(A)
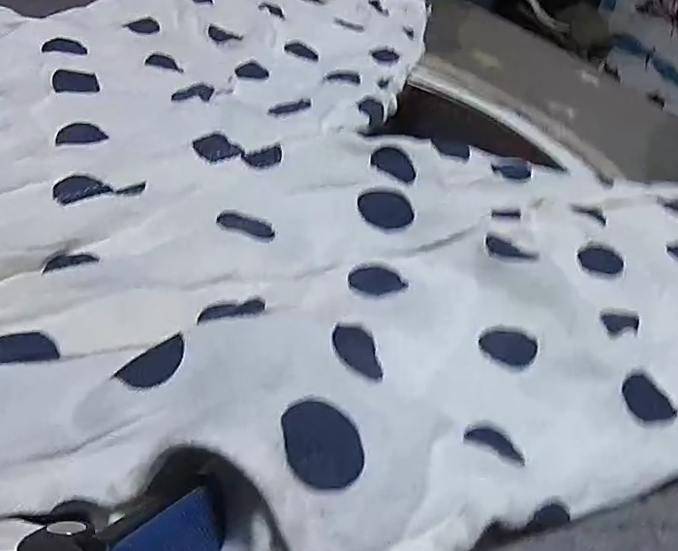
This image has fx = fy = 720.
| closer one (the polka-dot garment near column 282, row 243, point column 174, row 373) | point column 174, row 373 |
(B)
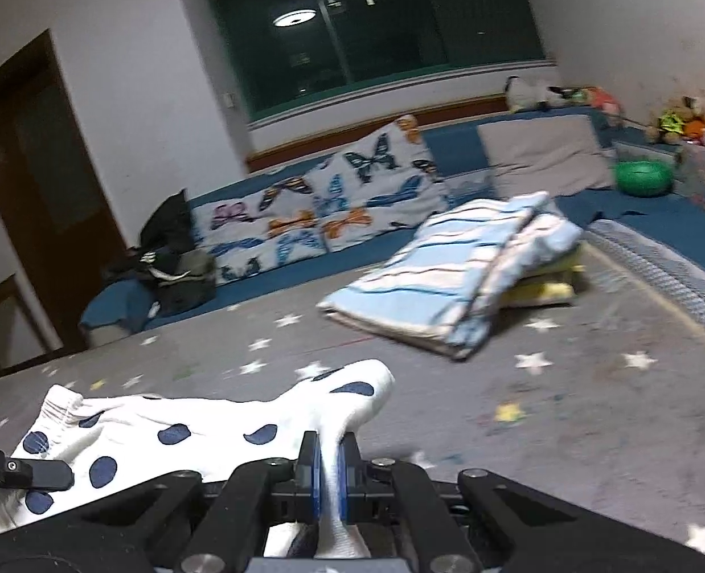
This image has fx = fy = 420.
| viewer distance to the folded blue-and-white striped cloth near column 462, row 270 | 35.9 cm |
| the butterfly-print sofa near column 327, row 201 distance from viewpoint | 187.1 cm |
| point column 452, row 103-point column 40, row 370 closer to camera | point column 40, row 370 |
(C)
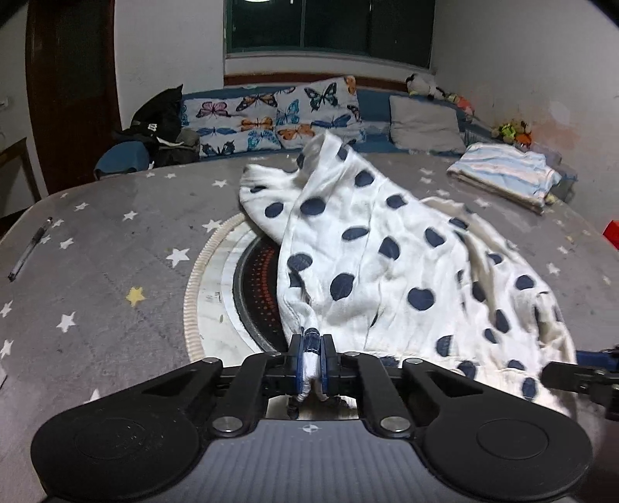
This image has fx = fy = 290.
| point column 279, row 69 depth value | 201.2 cm |
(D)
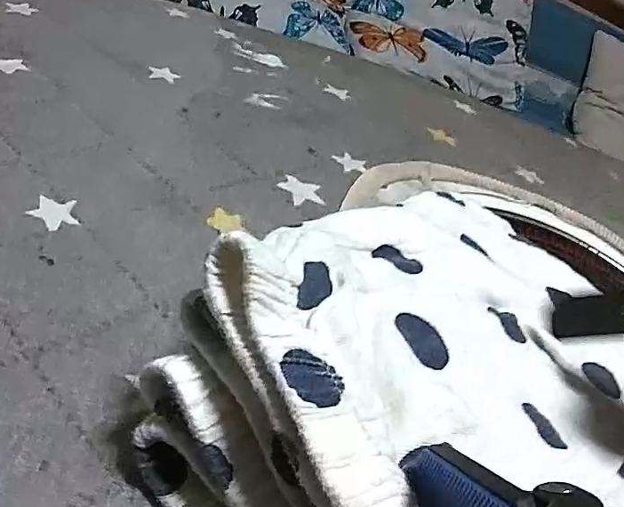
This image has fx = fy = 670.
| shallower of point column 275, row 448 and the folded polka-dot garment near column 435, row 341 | point column 275, row 448 |
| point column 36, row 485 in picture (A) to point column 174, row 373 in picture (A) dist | 4.5 cm |
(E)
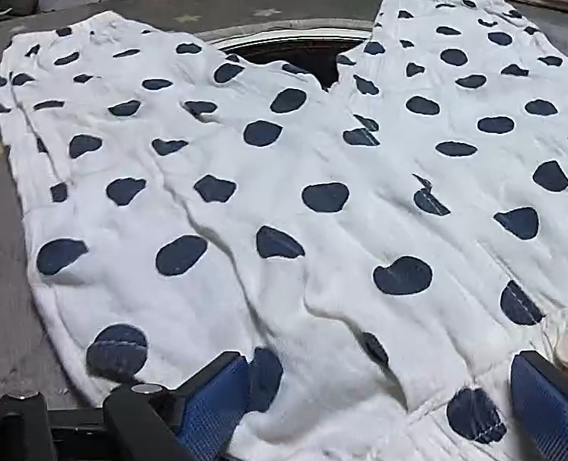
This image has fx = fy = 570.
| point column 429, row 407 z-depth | 14.8 cm |
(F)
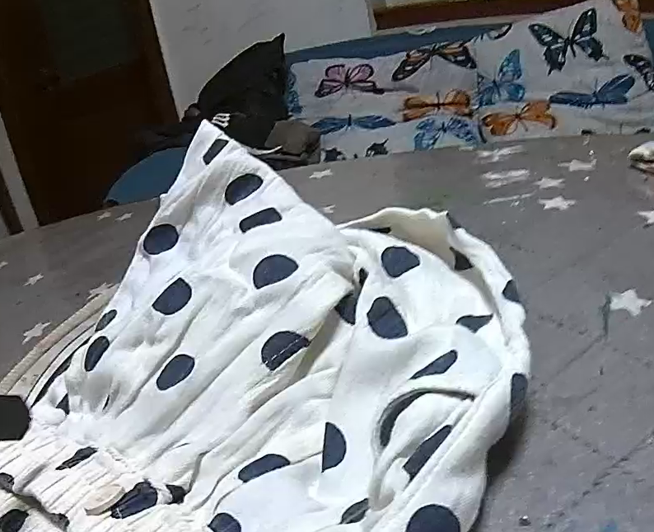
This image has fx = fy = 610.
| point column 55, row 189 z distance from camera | 275.7 cm |
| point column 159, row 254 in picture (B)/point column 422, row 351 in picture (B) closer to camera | point column 422, row 351 in picture (B) |
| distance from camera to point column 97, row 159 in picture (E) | 28.0 cm |
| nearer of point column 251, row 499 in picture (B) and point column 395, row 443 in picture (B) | point column 251, row 499 in picture (B) |
